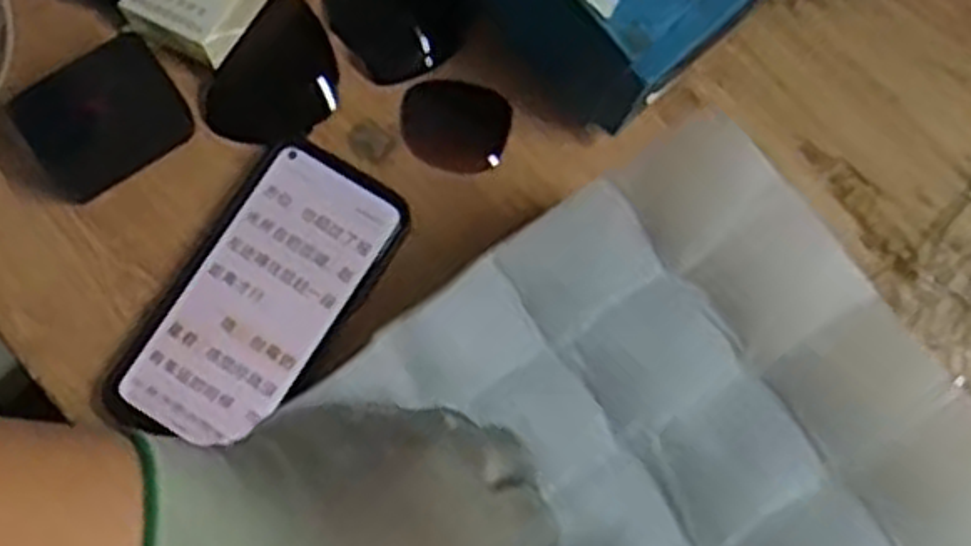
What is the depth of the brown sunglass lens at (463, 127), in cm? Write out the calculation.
Edge pixels: (399, 125), (512, 125)
Real span across the line of sight ~ 5.7 cm
Span in pixels = 512 - 399 = 113 px
Focal length ~ 1110 px
Distance from the camera = focal length * real span / span in pixels = 1110 * 5.7 / 113 = 56.0 cm
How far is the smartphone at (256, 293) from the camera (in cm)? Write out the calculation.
Edge pixels: (350, 164), (162, 433)
Real span across the line of sight ~ 16.0 cm
Span in pixels = sqrt((350 - 162)**2 + (433 - 164)**2) = 328 px
Distance from the camera = focal length * real span / span in pixels = 1110 * 16.0 / 328 = 54.1 cm
